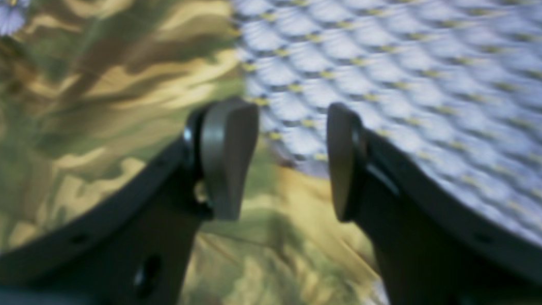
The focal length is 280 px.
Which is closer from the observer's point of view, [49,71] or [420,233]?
[420,233]

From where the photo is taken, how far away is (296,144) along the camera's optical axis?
0.21 m

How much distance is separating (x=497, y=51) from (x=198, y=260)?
0.902ft

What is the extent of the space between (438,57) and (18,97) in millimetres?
294

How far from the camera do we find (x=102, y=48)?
0.653ft

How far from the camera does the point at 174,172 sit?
0.262 ft

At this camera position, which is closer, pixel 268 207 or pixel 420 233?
pixel 420 233

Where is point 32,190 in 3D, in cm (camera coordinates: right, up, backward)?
(-16.9, -2.7, -20.9)

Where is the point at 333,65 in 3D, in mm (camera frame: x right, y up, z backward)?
(47, 65, -205)

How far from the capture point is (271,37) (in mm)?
203

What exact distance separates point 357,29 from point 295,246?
0.557 feet

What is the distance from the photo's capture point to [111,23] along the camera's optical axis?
0.20 meters

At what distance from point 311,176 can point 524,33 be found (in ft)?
0.64

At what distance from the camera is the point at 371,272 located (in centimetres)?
22.0

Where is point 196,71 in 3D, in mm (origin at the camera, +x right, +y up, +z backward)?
(-53, 58, -204)

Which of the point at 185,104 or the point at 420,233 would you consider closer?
the point at 420,233

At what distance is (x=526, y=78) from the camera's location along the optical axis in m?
0.20

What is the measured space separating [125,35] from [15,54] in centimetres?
7.1

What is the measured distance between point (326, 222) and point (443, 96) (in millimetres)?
131

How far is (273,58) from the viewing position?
0.20 m

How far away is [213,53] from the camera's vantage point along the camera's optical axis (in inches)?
8.03
